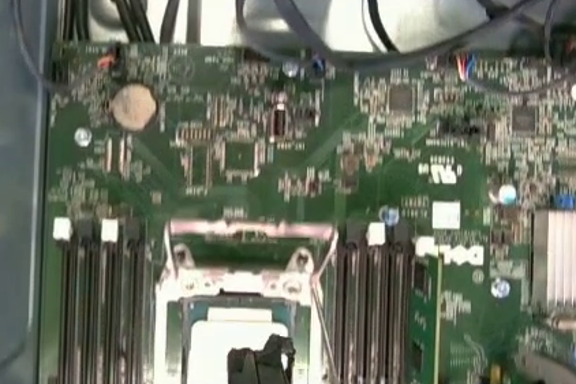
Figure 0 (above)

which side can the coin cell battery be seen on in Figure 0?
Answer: Left.
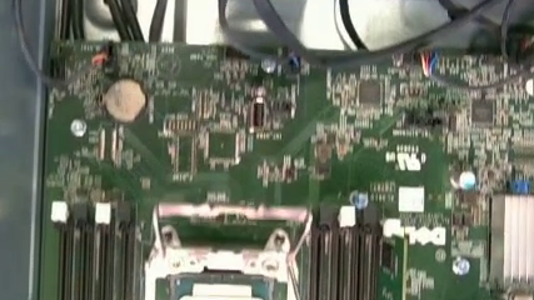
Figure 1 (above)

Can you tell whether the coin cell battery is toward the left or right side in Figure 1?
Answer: Left.
